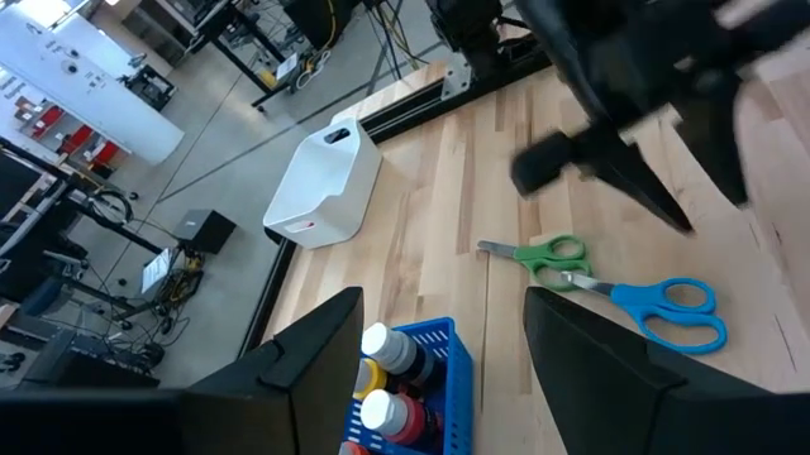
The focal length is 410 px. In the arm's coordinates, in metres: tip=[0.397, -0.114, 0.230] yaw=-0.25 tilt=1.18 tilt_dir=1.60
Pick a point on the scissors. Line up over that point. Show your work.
Scissors: pixel (642, 301)
Where the gripper would land: below the image
Gap right in the image ≈ 0.044 m
Gap up in the image ≈ 0.111 m
Image right, in the arm's axes = (cos(yaw), sin(yaw)) = (cos(-0.25), sin(-0.25)) = (0.969, -0.247)
Image up, in the arm's axes = (-sin(yaw), cos(yaw)) = (0.247, 0.969)
Move = gap right × image right + gap up × image up = 0.044 × (0.969, -0.247) + 0.111 × (0.247, 0.969) = (0.070, 0.097) m
Target = tip + move = (0.397, -0.114) + (0.070, 0.097) = (0.467, -0.017) m
Length of the move = √(0.070² + 0.097²) = 0.120 m
Lined up to begin with (within 0.02 m)? 0.120 ≥ 0.02, so no
